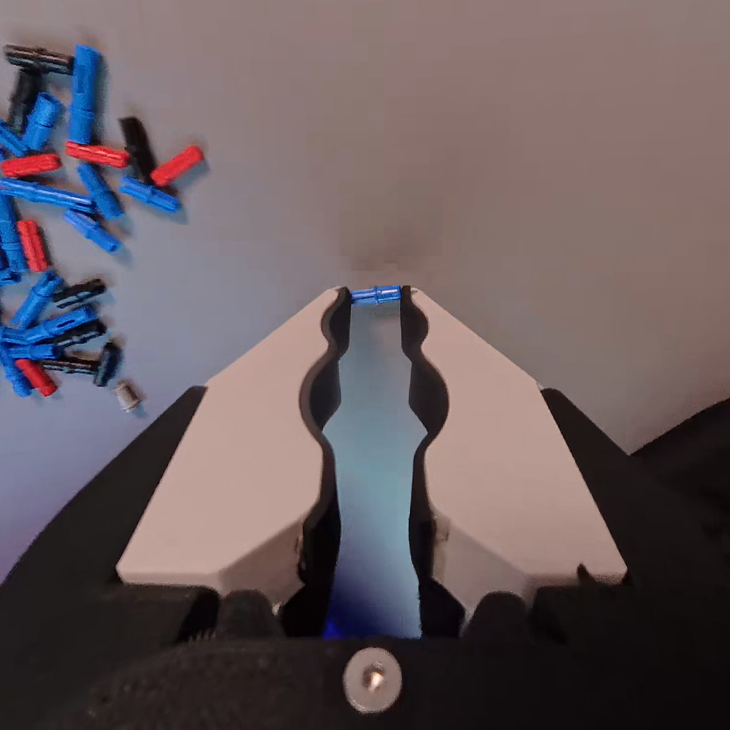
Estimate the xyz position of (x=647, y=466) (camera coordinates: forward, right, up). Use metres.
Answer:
(0.180, 0.103, -0.036)

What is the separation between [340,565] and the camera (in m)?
0.22

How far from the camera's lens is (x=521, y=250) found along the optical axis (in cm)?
15.0

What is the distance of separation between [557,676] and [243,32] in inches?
5.76

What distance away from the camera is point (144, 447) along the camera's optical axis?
0.08 metres

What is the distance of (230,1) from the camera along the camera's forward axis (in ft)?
0.40

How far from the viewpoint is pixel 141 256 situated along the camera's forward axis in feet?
0.51

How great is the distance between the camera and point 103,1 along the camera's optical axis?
0.398 ft

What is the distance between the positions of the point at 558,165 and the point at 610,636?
0.399ft

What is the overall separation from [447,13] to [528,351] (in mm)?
103

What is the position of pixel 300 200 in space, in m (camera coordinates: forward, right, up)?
(0.145, -0.019, 0.049)

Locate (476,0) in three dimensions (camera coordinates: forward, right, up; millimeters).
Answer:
(118, 28, 91)

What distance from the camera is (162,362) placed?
175mm

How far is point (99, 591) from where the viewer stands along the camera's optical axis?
0.06 m

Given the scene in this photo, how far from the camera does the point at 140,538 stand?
2.75 inches
